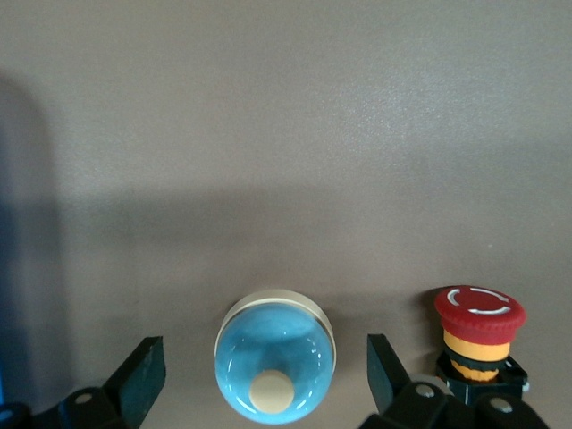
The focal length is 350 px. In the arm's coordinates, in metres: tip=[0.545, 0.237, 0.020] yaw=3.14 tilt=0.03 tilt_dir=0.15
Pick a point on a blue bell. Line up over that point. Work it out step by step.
Blue bell: at (275, 357)
Spot straight below the gripper: (265, 341)
Offset right in the picture ≈ 0.006 m
Offset up in the picture ≈ -0.004 m
Picture right, in the arm's axes = (cos(yaw), sin(yaw)) = (cos(3.14), sin(3.14)) = (-1.000, 0.002)
Picture up, in the arm's axes = (-sin(yaw), cos(yaw)) = (-0.002, -1.000)
Move = offset right · picture right + offset up · picture up = 0.006 · (-1.000, 0.002) + (-0.004) · (-0.002, -1.000) = (-0.006, 0.004) m
New position = tip + move = (0.545, 0.237) + (-0.006, 0.004) = (0.539, 0.241) m
Distance to move = √((-0.006)² + 0.004²) = 0.007 m
Lined up before the move (within 0.02 m)? 0.007 < 0.02, so yes
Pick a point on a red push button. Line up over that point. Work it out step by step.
Red push button: at (480, 335)
Spot straight below the gripper: (265, 341)
Offset right in the picture ≈ 0.097 m
Offset up in the picture ≈ 0.006 m
Picture right, in the arm's axes = (cos(yaw), sin(yaw)) = (cos(3.14), sin(3.14)) = (-1.000, 0.002)
Picture up, in the arm's axes = (-sin(yaw), cos(yaw)) = (-0.002, -1.000)
Move = offset right · picture right + offset up · picture up = 0.097 · (-1.000, 0.002) + 0.006 · (-0.002, -1.000) = (-0.097, -0.006) m
New position = tip + move = (0.545, 0.237) + (-0.097, -0.006) = (0.448, 0.231) m
Distance to move = √((-0.097)² + (-0.006)²) = 0.097 m
Lined up before the move (within 0.02 m)? 0.097 ≥ 0.02, so no
